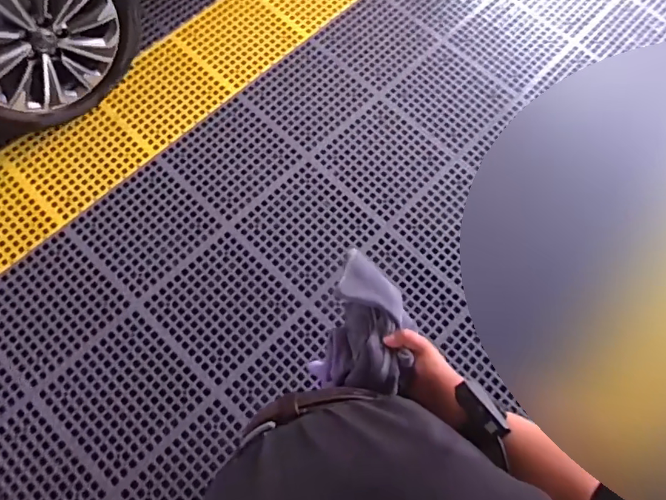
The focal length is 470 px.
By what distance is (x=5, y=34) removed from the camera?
123.4 centimetres

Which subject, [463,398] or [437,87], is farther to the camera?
[437,87]

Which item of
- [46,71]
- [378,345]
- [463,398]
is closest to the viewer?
[463,398]

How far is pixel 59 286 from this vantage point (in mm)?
1431

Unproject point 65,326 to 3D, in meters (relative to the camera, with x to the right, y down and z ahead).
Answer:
(-0.781, 0.223, 1.378)

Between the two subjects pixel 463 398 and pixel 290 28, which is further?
pixel 290 28

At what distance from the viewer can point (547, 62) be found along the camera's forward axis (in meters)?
1.619

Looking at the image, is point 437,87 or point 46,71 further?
point 437,87

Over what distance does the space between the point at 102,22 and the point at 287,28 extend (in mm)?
622

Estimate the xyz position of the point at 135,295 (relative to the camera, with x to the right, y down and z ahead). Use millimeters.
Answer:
(-603, 140, 1438)

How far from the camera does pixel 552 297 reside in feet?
5.644

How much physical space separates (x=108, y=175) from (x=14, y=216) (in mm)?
309

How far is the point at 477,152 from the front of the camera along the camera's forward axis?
5.158 feet

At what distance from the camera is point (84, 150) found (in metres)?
1.549

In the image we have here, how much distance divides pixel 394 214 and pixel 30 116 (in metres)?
1.154

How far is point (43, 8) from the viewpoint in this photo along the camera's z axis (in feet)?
4.104

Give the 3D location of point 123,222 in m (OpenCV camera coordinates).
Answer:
(-0.661, -0.087, 1.485)

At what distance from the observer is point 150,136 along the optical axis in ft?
5.172

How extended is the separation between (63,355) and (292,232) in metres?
0.745

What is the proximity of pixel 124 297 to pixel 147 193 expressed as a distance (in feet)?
1.111

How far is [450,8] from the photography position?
5.675ft

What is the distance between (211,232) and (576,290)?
48.33 inches

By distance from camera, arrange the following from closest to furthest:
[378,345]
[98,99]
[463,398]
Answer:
1. [463,398]
2. [378,345]
3. [98,99]
